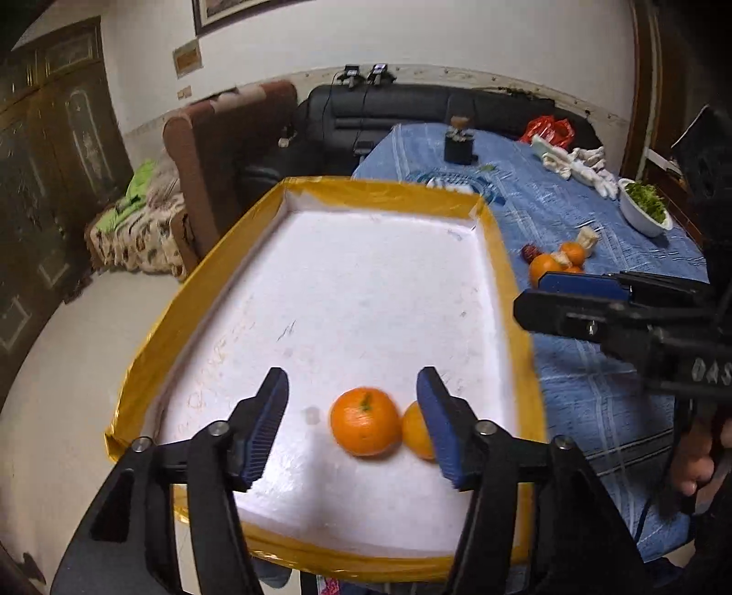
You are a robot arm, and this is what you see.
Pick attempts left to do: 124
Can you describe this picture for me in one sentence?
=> A black gripper reaches over a white tray with yellow edges holding two orange fruits, in a living room with a dark sofa and a table covered in blue cloth.
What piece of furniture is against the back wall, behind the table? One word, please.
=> Sofa
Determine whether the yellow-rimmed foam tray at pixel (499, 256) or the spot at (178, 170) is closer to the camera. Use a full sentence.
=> Between the yellow-rimmed foam tray at pixel (499, 256) and the spot at (178, 170), the one closer to the camera is the yellow-rimmed foam tray at pixel (499, 256).
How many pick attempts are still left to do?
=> 124 pick attempts
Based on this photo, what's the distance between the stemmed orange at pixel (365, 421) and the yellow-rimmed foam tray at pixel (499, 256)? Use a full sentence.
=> Between the stemmed orange at pixel (365, 421) and the yellow-rimmed foam tray at pixel (499, 256), the distance is 0.17 m.
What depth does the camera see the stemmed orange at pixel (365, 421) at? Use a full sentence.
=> The range from the camera to the stemmed orange at pixel (365, 421) is 0.12 m.
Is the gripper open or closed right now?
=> Open
